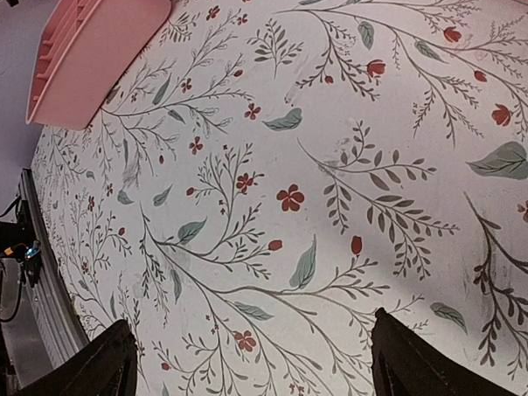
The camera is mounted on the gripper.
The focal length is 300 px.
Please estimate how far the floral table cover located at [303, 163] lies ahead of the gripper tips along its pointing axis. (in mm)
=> 100 mm
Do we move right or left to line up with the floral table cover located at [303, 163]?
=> right
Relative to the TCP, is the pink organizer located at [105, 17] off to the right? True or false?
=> false
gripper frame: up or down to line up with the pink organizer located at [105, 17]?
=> up
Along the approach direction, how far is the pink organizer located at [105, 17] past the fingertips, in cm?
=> 24.7 cm
